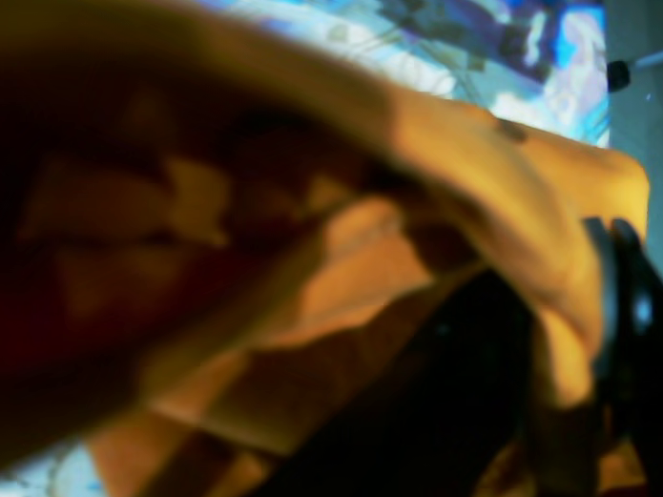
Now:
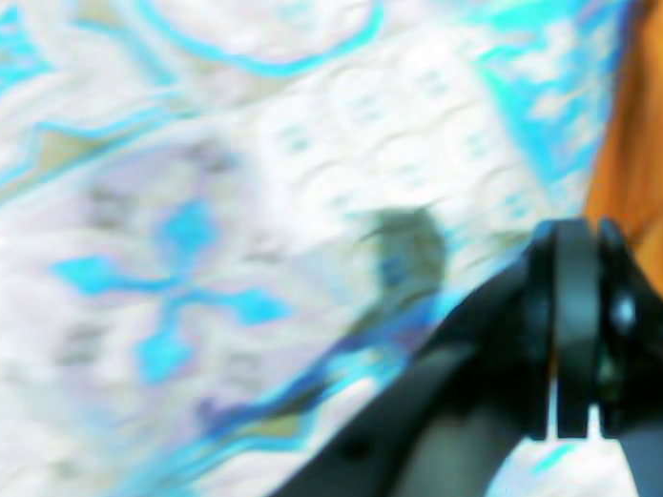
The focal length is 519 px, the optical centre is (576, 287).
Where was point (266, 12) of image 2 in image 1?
out of view
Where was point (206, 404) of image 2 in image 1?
out of view
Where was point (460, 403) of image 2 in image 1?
on the gripper
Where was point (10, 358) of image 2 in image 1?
out of view
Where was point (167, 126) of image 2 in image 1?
out of view
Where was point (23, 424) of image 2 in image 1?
out of view
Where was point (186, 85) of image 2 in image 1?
out of view
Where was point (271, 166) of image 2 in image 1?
out of view
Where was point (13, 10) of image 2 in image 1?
out of view
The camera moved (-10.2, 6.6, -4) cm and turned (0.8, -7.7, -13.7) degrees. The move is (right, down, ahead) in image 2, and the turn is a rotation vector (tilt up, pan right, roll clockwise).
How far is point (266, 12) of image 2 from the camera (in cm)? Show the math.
Match in image 1: out of view, so can't triangulate
Depth ≈ 17.4 cm
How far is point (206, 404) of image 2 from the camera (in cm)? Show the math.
Match in image 1: out of view, so can't triangulate
Depth ≈ 17.6 cm
